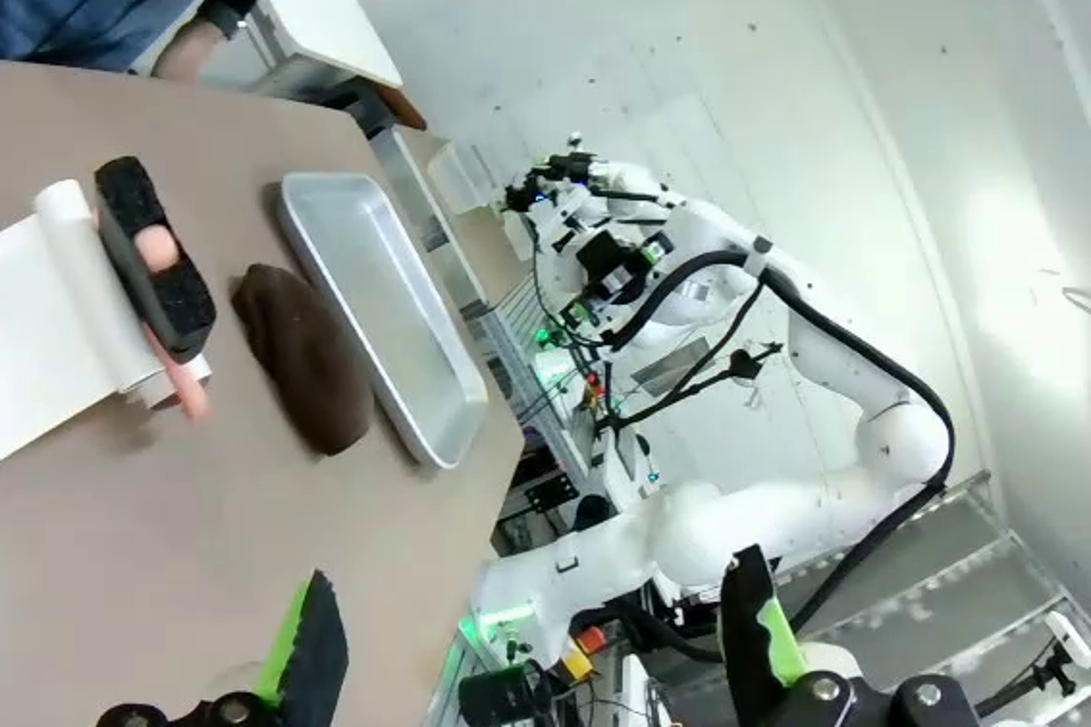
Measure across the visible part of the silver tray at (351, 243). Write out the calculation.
Actual size: about 36.9 cm
Edge pixels: (314, 174), (464, 452)
Size in pixels = sqrt((464 - 314)^2 + (452 - 174)^2) = 316 px
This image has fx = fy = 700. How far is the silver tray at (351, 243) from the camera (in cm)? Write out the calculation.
Depth = focal length * actual size / size in pixels = 700 * 36.9 / 316 = 81.7 cm
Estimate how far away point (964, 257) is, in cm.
285.6
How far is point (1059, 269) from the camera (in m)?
2.012
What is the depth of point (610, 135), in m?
3.597
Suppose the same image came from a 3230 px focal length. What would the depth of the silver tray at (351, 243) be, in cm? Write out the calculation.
Depth = focal length * actual size / size in pixels = 3230 * 36.9 / 316 = 377.2 cm
